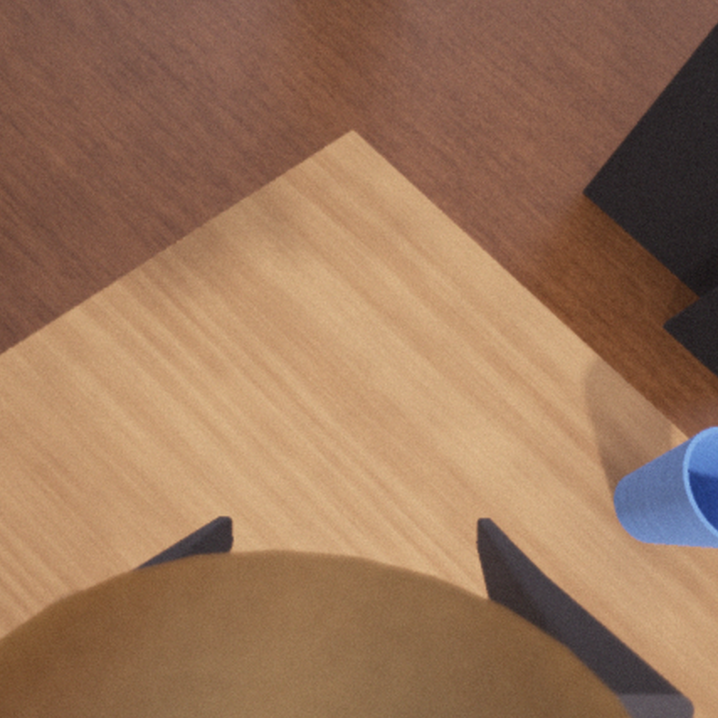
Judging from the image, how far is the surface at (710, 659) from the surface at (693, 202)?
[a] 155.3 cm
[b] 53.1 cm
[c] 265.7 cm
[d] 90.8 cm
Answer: [a]
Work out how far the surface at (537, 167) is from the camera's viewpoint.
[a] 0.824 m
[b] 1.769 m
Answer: [b]
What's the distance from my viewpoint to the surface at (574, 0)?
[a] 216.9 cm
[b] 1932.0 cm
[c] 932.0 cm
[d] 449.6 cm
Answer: [a]
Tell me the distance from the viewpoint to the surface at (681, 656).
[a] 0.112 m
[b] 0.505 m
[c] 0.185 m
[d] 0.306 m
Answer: [d]
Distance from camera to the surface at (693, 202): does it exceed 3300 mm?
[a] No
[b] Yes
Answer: [a]
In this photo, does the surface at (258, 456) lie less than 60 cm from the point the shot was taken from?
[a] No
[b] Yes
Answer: [b]
